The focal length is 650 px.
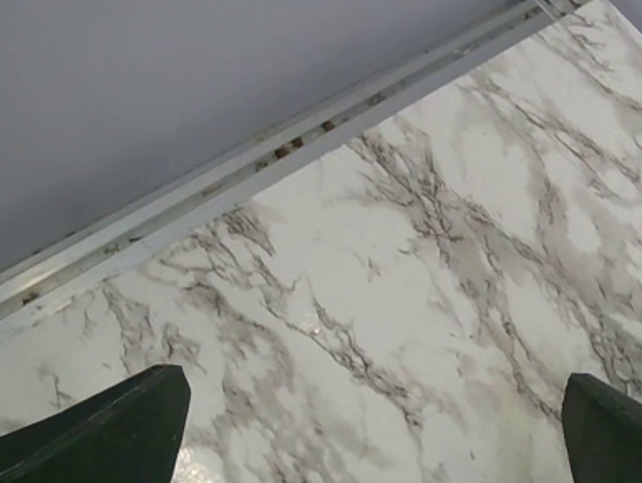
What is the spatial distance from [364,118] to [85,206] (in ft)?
0.704

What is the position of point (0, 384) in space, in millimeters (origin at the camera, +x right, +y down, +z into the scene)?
(-164, 74, 348)

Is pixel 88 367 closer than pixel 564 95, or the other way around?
pixel 88 367

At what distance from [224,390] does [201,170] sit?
0.165m

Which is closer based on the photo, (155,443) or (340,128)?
(155,443)

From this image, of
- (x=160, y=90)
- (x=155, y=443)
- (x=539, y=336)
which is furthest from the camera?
(x=539, y=336)

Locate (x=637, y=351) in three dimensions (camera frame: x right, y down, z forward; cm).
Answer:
(23.5, 8.0, 45.3)

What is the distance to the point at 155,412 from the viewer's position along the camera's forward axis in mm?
132

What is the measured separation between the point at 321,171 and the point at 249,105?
0.068 metres

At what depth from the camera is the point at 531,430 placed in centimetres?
40.2

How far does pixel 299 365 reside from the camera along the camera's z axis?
0.389 metres

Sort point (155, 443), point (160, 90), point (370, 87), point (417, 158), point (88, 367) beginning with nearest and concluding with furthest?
point (155, 443) → point (88, 367) → point (160, 90) → point (417, 158) → point (370, 87)

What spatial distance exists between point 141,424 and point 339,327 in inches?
11.25

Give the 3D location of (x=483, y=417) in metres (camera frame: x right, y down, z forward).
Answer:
(0.104, 0.112, 0.399)

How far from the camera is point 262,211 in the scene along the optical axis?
437 millimetres

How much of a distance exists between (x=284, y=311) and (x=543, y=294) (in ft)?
0.629

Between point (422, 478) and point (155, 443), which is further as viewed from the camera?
point (422, 478)

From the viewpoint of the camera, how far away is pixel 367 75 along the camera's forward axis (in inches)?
22.15

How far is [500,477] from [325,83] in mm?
322

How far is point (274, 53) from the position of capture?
0.449 m

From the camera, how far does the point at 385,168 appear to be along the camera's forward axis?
1.573ft

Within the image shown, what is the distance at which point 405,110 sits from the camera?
513mm

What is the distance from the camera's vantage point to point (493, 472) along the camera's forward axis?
1.254ft
